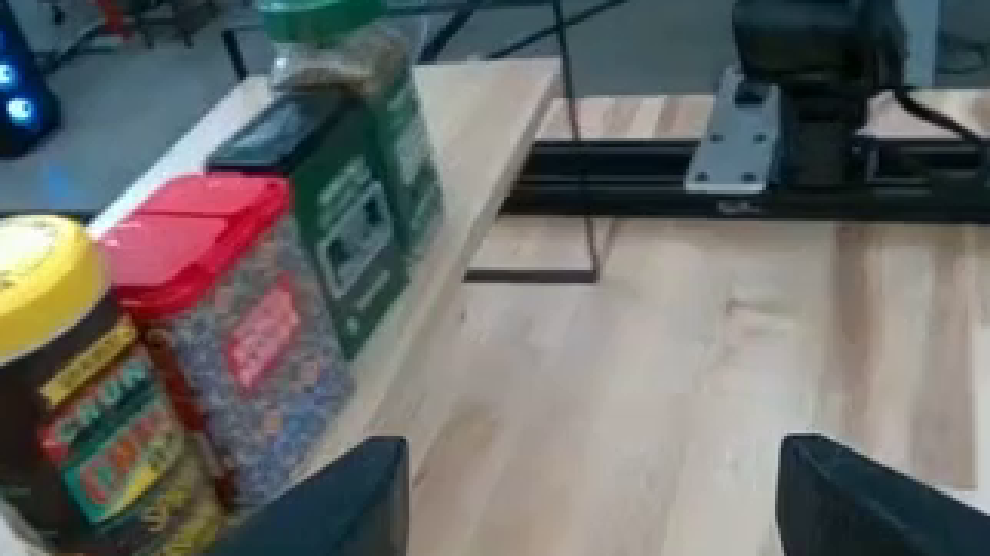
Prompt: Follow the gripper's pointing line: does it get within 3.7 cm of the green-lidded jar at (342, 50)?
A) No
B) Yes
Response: A)

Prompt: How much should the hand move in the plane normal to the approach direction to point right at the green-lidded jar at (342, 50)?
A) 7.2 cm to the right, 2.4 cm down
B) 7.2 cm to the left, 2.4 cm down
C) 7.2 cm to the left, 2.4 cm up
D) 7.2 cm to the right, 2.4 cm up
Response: C)

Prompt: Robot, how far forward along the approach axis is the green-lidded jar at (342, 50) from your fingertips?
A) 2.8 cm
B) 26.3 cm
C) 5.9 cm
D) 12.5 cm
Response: B)

